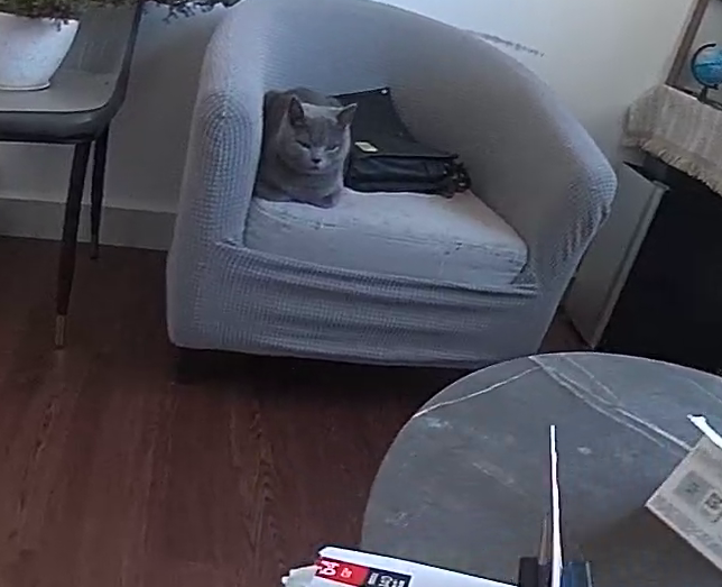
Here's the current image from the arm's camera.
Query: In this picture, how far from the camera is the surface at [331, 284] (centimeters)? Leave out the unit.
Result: 108.7
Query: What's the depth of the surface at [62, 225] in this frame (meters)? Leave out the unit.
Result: 1.606
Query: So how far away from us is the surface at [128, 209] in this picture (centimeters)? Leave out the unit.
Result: 161.3
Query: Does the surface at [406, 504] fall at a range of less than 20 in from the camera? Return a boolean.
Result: True
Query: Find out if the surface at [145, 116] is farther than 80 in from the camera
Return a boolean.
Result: False
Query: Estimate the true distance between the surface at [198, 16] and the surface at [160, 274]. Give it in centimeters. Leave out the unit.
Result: 57.9
